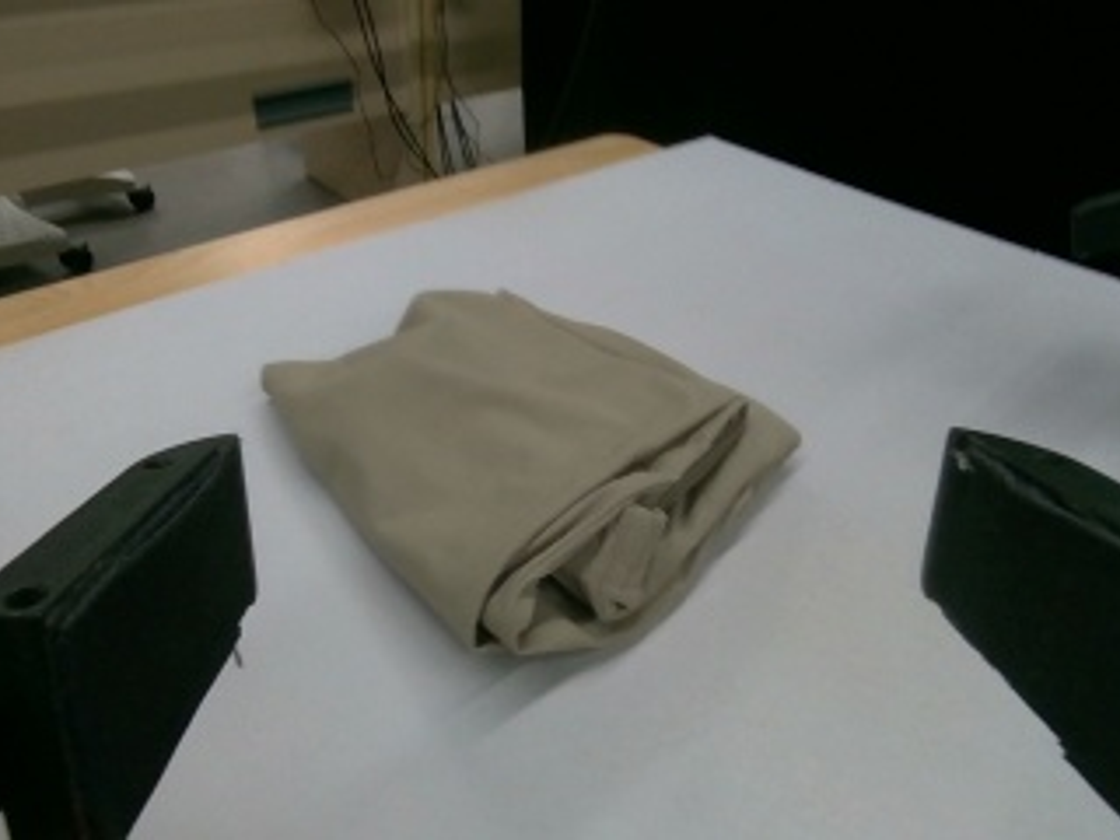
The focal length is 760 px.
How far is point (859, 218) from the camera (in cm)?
53.8
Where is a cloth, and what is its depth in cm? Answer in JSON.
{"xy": [533, 460], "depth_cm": 27.5}
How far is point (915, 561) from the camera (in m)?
0.284
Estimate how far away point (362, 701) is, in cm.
23.3
